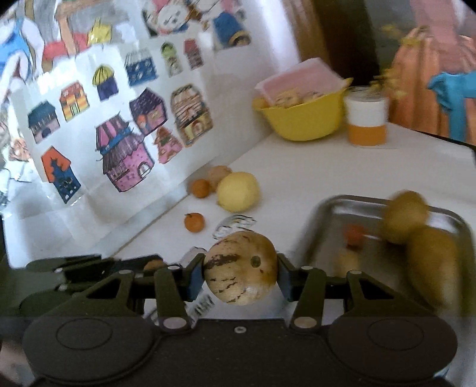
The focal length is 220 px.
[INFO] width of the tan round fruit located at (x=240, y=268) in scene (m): 0.04
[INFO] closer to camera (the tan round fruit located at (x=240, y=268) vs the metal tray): tan round fruit
